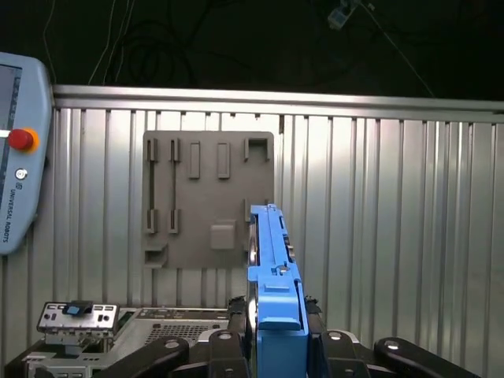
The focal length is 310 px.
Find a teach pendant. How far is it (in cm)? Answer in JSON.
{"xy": [20, 157], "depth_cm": 45.2}
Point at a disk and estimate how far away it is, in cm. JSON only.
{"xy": [272, 261], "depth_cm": 16.5}
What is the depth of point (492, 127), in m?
0.516
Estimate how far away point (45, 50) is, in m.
1.327
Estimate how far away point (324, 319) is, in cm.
50.9
